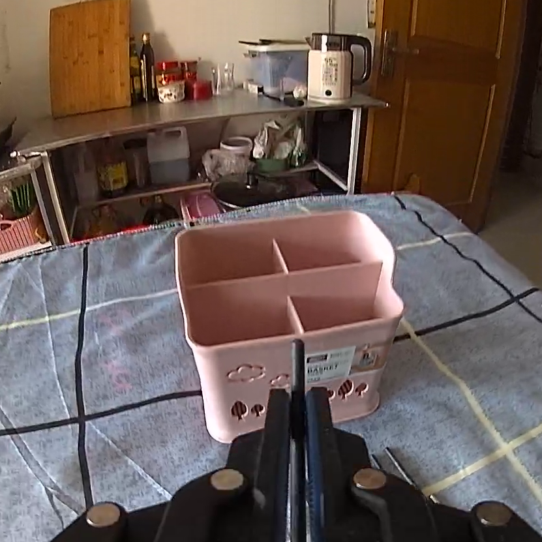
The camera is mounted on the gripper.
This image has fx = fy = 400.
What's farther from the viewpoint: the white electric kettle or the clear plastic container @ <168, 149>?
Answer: The clear plastic container
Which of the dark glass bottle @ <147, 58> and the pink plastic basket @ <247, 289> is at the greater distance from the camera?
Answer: The dark glass bottle
